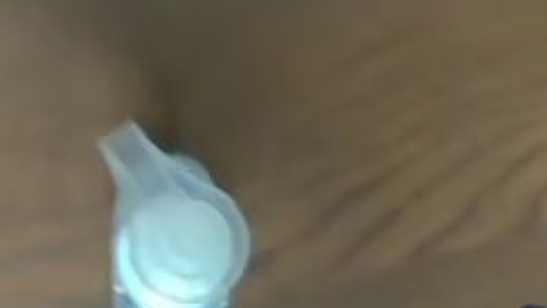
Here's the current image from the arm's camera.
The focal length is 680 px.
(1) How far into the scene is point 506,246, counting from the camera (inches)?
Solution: 15.7 inches
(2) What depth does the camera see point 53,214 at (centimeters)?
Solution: 34.6 centimeters
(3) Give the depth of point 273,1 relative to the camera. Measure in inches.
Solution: 15.8 inches
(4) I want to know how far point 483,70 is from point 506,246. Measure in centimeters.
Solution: 10.2 centimeters
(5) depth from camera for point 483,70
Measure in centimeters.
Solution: 42.1 centimeters
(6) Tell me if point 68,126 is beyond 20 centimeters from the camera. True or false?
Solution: true
